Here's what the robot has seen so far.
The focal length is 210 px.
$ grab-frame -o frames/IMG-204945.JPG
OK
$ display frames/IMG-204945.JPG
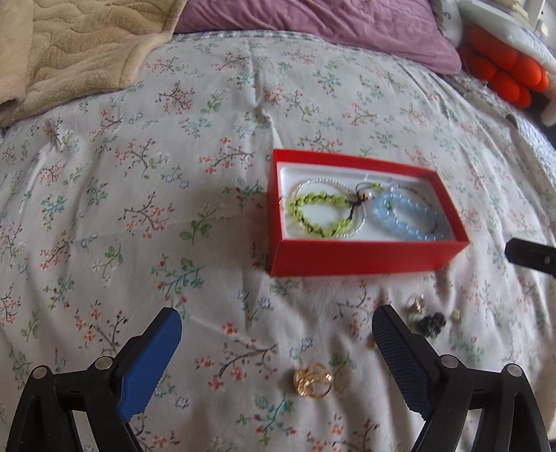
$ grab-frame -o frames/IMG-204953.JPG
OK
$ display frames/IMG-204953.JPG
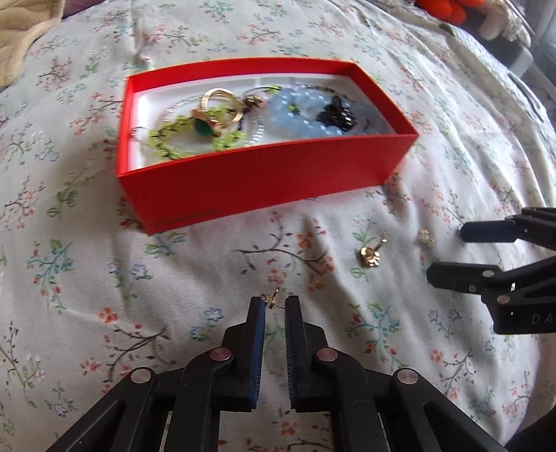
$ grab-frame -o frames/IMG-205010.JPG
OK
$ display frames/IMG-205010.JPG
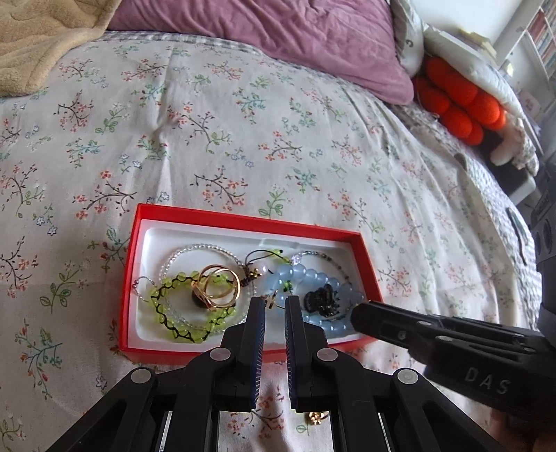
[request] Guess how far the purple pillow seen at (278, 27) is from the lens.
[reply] About 41.5 centimetres
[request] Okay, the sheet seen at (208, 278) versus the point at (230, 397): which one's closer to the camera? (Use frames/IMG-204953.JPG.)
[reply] The point at (230, 397)
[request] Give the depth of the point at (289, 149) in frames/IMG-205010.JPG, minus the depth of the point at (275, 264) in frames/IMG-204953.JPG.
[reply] 16.5 centimetres
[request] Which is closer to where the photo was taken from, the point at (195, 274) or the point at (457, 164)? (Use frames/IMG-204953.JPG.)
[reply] The point at (195, 274)
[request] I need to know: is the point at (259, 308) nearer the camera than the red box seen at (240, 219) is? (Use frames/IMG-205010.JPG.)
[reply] Yep
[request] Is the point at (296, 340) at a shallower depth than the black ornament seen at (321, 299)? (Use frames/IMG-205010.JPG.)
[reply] Yep
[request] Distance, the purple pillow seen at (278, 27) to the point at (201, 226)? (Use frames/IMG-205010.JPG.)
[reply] About 50.5 centimetres
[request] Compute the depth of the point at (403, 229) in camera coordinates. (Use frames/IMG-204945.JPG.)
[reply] About 20.2 centimetres
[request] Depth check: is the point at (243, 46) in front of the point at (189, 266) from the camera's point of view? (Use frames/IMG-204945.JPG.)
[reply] Nope
